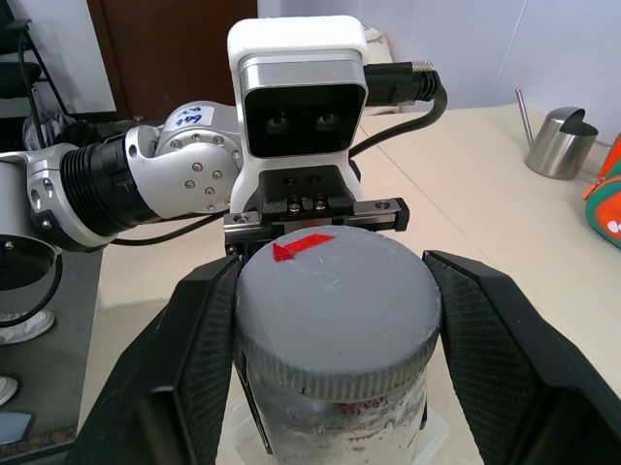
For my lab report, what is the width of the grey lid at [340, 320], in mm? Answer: Around 45 millimetres
